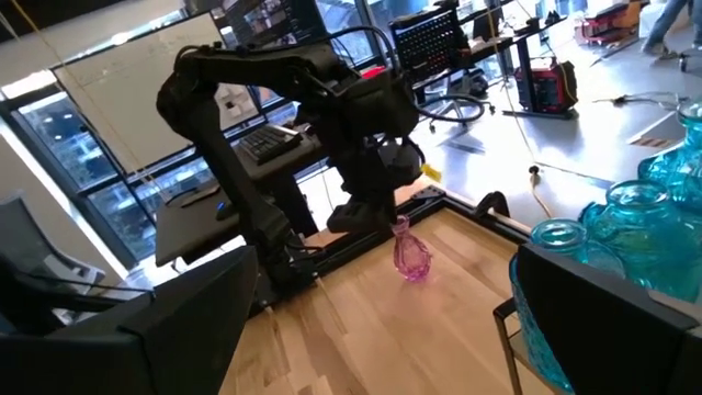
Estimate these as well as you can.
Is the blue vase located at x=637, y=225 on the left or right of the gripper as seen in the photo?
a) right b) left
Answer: a)
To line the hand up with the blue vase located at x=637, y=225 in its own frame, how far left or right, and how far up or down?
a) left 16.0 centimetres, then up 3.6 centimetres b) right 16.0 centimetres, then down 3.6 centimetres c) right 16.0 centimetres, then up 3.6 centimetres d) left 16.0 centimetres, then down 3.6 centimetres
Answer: b)
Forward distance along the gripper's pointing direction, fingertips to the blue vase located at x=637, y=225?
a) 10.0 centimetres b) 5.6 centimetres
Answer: a)
